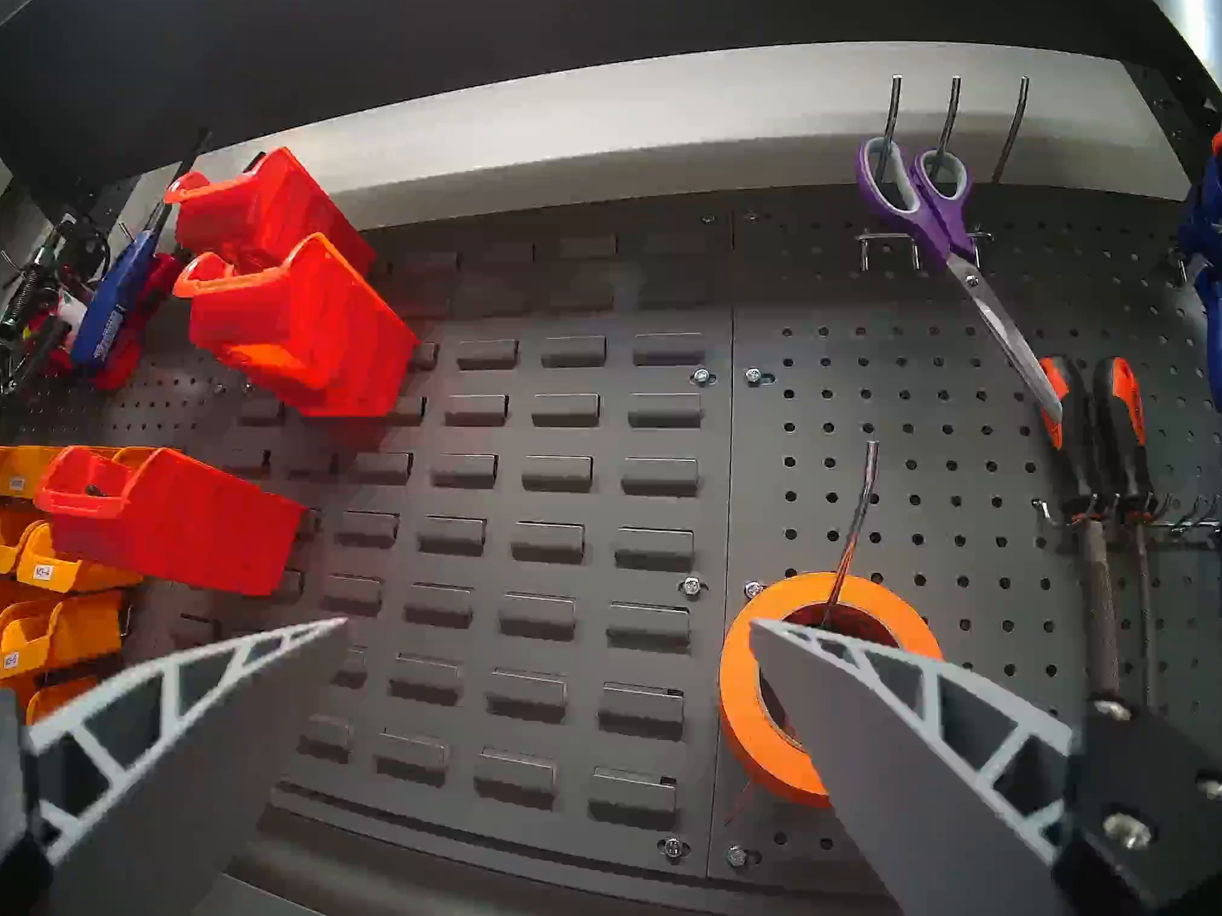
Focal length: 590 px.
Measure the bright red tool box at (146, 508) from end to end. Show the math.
True size ≈ 17.8 cm
Edges: (40, 482), (292, 545)
Size in pixels = √((292 − 40)² + (545 − 482)²) = 260 px
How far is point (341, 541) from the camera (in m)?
0.451
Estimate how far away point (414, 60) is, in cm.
57.8
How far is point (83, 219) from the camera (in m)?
0.792
